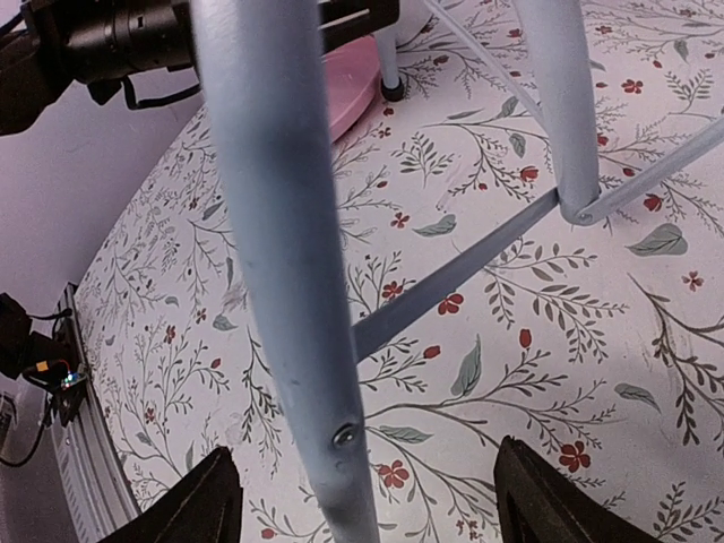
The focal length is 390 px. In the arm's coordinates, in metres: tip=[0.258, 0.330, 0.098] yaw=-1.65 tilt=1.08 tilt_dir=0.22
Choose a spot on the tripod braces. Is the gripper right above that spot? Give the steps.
Tripod braces: at (453, 276)
Spot straight below the gripper: (461, 469)
Gap right in the picture ≈ 0.030 m (measured in the arm's xy plane; from this camera angle, the point appears left of the landing spot)
Gap up in the picture ≈ 0.046 m
Picture right, in the arm's axes = (cos(yaw), sin(yaw)) = (cos(-1.65), sin(-1.65)) = (-0.079, -0.997)
Picture up, in the arm's axes = (-sin(yaw), cos(yaw)) = (0.997, -0.079)
Move = gap right × picture right + gap up × picture up = 0.030 × (-0.079, -0.997) + 0.046 × (0.997, -0.079) = (0.043, -0.034) m
New position = tip + move = (0.258, 0.330) + (0.043, -0.034) = (0.301, 0.296) m
Distance to move = √(0.043² + (-0.034)²) = 0.055 m
Lined up (within 0.02 m)? 0.055 ≥ 0.02, so no
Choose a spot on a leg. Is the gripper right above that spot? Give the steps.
Leg: at (283, 226)
Spot straight below the gripper: (461, 469)
Gap right in the picture ≈ 0.030 m (measured in the arm's xy plane; from this camera angle, the point appears left of the landing spot)
Gap up in the picture ≈ 0.019 m
Picture right, in the arm's axes = (cos(yaw), sin(yaw)) = (cos(-1.65), sin(-1.65)) = (-0.079, -0.997)
Picture up, in the arm's axes = (-sin(yaw), cos(yaw)) = (0.997, -0.079)
Move = gap right × picture right + gap up × picture up = 0.030 × (-0.079, -0.997) + 0.019 × (0.997, -0.079) = (0.017, -0.031) m
New position = tip + move = (0.258, 0.330) + (0.017, -0.031) = (0.275, 0.299) m
Distance to move = √(0.017² + (-0.031)²) = 0.035 m
Lined up (within 0.02 m)? 0.035 ≥ 0.02, so no
